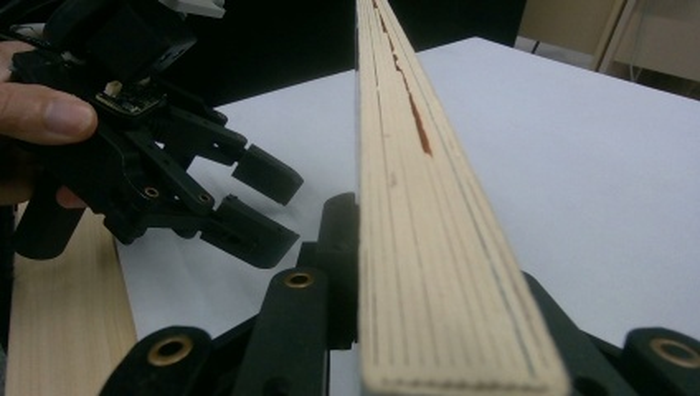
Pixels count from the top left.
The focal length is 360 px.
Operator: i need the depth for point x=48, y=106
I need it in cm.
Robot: 12.4 cm
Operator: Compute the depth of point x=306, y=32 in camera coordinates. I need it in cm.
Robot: 102.9 cm
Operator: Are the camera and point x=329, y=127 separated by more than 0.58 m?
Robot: no
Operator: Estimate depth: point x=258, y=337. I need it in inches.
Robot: 2.4 in
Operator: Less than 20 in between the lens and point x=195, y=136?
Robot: yes
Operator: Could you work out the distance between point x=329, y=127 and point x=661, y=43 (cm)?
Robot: 153.6 cm
